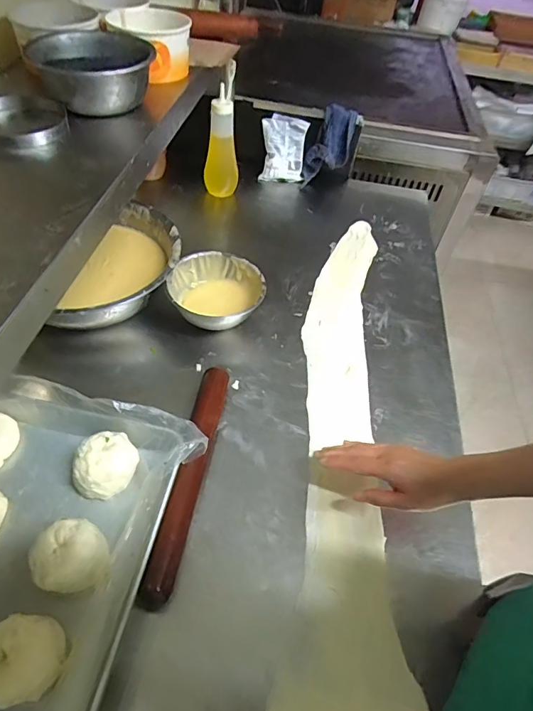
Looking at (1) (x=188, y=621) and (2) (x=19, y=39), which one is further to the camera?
(2) (x=19, y=39)

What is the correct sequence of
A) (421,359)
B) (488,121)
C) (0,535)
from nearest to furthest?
(0,535), (421,359), (488,121)

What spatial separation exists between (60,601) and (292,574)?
26.3 cm

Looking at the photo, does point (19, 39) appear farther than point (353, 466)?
Yes

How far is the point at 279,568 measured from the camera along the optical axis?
20.38 inches

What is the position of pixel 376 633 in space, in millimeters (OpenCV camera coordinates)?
(121, 306, 479)

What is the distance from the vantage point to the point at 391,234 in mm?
1005

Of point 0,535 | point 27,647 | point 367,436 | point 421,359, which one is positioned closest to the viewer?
point 27,647

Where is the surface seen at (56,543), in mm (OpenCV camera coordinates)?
(-226, 202, 460)

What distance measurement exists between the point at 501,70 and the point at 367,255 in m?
1.556

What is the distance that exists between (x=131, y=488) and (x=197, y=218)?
2.354 ft

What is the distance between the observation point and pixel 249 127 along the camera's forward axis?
109.6 centimetres

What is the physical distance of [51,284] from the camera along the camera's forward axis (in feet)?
1.294

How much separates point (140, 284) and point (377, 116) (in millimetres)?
817

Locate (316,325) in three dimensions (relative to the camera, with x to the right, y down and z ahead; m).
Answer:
(0.090, -0.053, 0.798)

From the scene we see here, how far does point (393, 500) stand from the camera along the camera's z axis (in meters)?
0.508

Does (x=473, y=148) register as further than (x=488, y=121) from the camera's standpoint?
No

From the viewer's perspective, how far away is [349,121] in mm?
1031

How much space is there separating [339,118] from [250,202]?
0.272 metres

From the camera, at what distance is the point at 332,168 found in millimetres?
1097

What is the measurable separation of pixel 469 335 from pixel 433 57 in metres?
1.071

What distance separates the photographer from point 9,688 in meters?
0.383

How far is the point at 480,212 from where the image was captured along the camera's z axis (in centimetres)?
252.5
